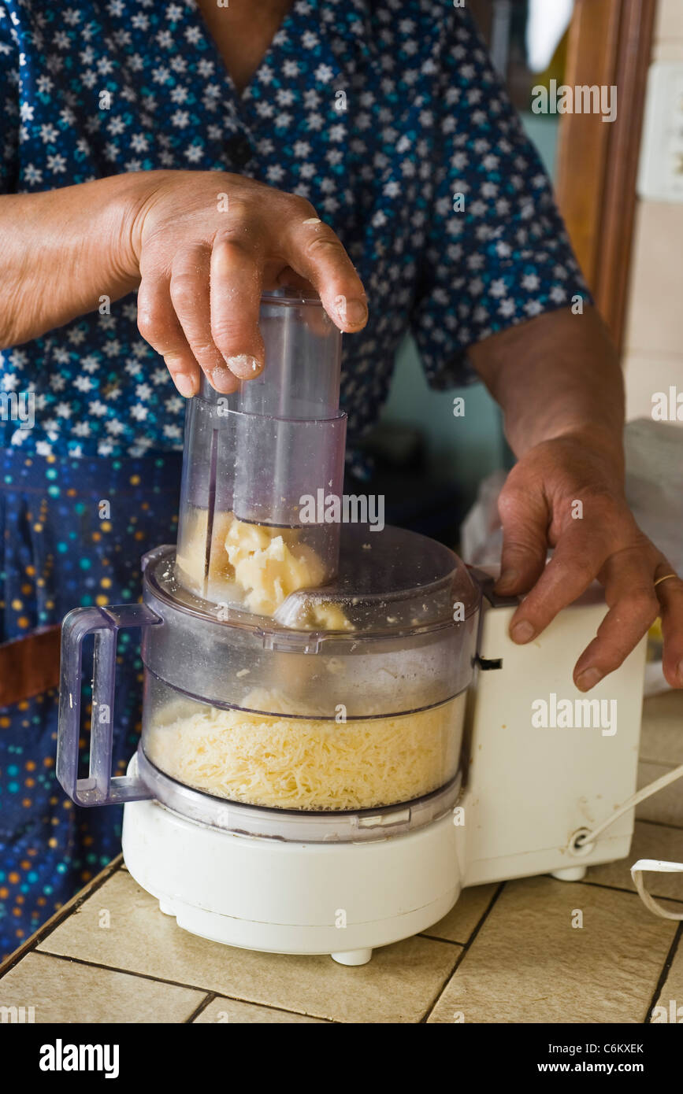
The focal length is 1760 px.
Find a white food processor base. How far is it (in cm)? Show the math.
Location: (294, 883)
Edge pixels: (129, 870), (458, 896)
Span in the image = √((458 - 129)² + (896 - 870)²) = 330 px
Physical span ≈ 18.4 cm
Depth = focal length × physical span / span in the image = 1760 × 18.4 / 330 = 98.1 cm
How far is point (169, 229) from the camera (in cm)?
94.5
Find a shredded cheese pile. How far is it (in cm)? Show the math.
Location: (309, 755)
Edge pixels: (146, 753), (458, 759)
Span in the image = √((458 - 146)² + (759 - 753)²) = 312 px
Physical span ≈ 17.3 cm
Depth = focal length × physical span / span in the image = 1760 × 17.3 / 312 = 97.6 cm
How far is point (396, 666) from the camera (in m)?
0.98
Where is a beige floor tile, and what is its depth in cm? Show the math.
Location: (250, 970)
Edge pixels: (57, 928), (435, 996)
Span in the image = √((435 - 57)² + (996 - 928)²) = 384 px
Physical span ≈ 21.6 cm
Depth = focal length × physical span / span in the image = 1760 × 21.6 / 384 = 99.0 cm
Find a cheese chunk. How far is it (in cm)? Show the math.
Location: (269, 564)
Edge pixels: (225, 537), (309, 588)
Span in the image = √((309 - 225)² + (588 - 537)²) = 98 px
Physical span ≈ 5.4 cm
Depth = focal length × physical span / span in the image = 1760 × 5.4 / 98 = 97.0 cm
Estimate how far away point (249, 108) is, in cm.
122.2
